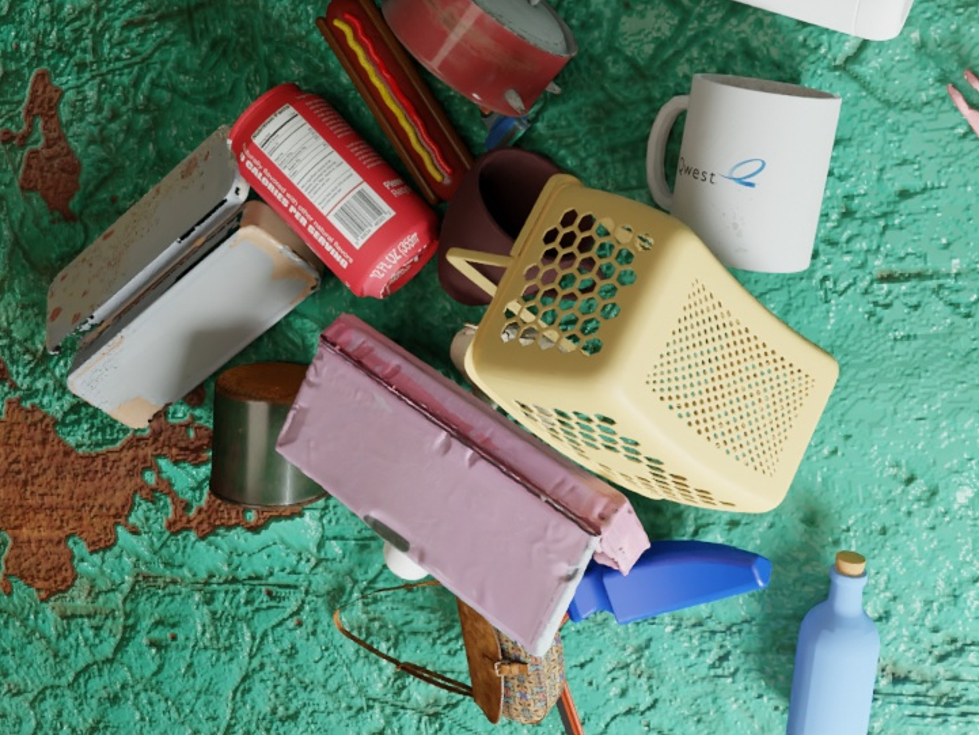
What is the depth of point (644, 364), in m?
0.629
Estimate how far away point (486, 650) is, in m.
0.836
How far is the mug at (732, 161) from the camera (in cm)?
72.1
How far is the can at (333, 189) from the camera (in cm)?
81.5
